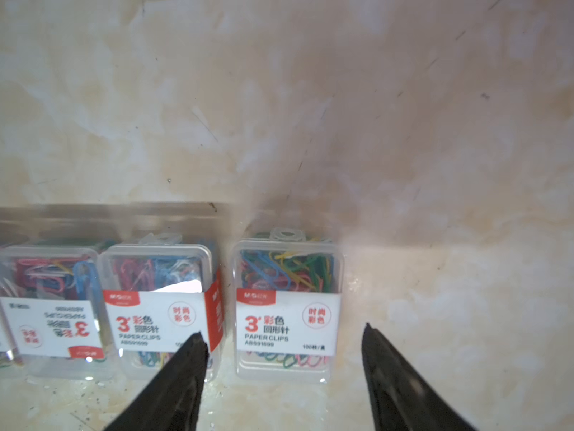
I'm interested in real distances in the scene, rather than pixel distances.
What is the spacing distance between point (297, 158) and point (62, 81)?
0.12 m

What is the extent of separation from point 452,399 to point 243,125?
201 millimetres

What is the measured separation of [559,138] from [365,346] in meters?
0.13

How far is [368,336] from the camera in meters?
0.09

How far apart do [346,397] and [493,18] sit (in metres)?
0.20

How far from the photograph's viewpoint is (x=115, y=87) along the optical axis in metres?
0.11

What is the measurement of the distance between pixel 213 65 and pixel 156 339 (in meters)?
0.12

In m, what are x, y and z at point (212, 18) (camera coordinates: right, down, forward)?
(-0.032, -0.080, 0.102)

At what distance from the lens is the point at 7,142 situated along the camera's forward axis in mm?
120

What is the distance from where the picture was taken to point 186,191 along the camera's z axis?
0.408 ft

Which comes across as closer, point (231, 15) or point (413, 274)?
point (231, 15)

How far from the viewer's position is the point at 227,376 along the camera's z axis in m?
0.16

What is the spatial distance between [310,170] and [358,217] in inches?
1.34

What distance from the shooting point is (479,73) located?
0.10 metres

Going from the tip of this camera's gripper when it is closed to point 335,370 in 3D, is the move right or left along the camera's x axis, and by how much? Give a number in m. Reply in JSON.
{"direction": "right", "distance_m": 0.031}

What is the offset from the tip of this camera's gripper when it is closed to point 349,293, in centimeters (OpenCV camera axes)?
(3.6, -0.7, 4.2)

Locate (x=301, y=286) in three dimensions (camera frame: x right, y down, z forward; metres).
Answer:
(0.007, 0.030, 0.111)

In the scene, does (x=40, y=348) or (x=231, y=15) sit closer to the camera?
(x=231, y=15)

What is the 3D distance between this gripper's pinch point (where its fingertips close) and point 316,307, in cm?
2.3

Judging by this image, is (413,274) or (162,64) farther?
(413,274)

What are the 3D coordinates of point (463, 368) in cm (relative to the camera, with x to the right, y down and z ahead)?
(10.8, 8.6, 15.1)

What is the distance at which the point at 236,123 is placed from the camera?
11.4 cm

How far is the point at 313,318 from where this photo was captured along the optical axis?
0.11m

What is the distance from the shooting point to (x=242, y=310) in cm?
11.3

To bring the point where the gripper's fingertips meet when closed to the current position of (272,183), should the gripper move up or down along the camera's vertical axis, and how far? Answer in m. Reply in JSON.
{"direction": "up", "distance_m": 0.063}
